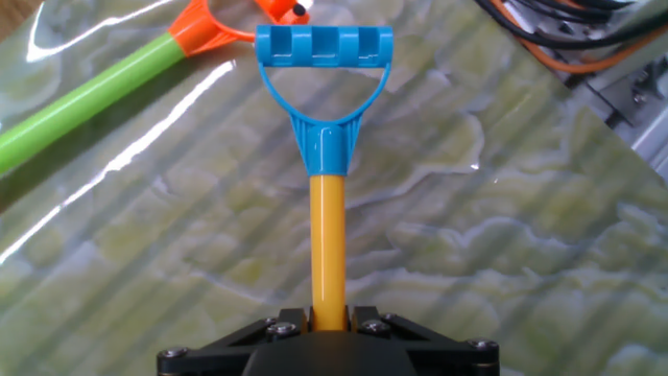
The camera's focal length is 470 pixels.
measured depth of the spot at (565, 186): 13in
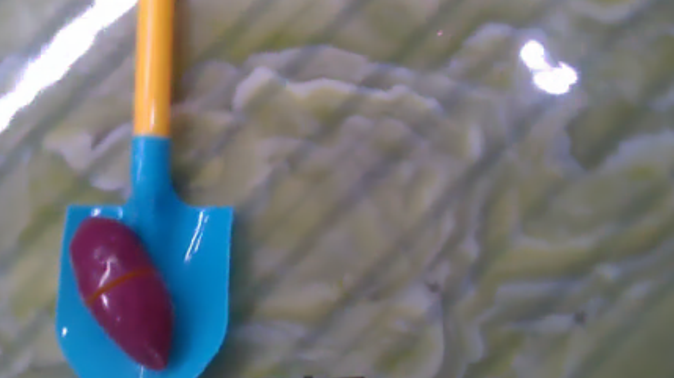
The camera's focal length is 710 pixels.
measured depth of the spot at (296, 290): 16in
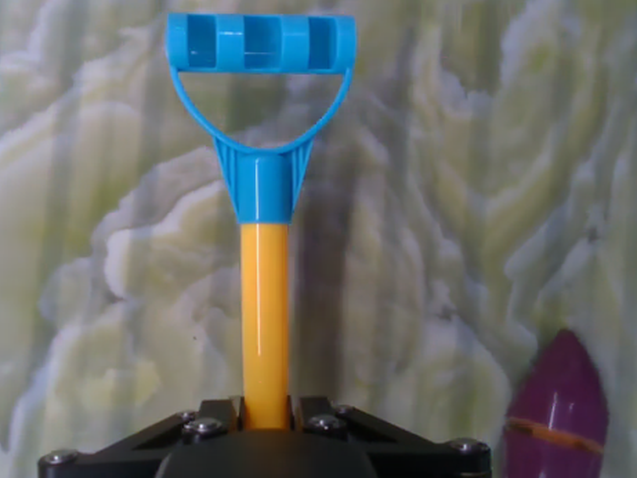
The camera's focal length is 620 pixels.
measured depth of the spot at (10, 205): 11in
